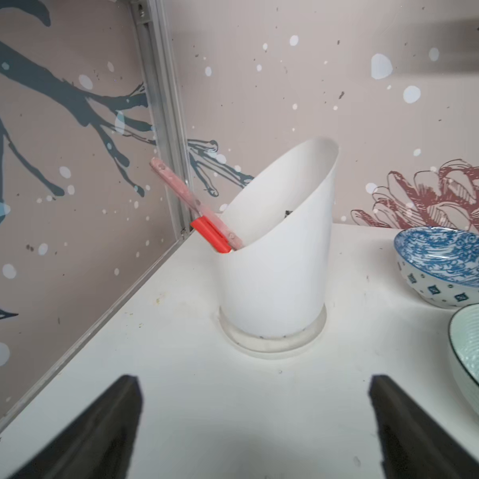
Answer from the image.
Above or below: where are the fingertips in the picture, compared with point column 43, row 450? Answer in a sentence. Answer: The fingertips appear above point column 43, row 450 in the picture.
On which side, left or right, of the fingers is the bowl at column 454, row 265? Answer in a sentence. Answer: Relative to the gripper, the bowl at column 454, row 265 is on the right.
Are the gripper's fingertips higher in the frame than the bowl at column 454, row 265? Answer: No.
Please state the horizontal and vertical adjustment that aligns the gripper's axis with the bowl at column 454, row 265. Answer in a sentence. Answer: The in-plane displacement from the gripper axis to the bowl at column 454, row 265 amounts to 0.248 m to the right and 0.097 m down.
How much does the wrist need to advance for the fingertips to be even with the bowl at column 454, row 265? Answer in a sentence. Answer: The bowl at column 454, row 265 lies ahead of the gripper tips, along the gripper axis, by 0.222 m.
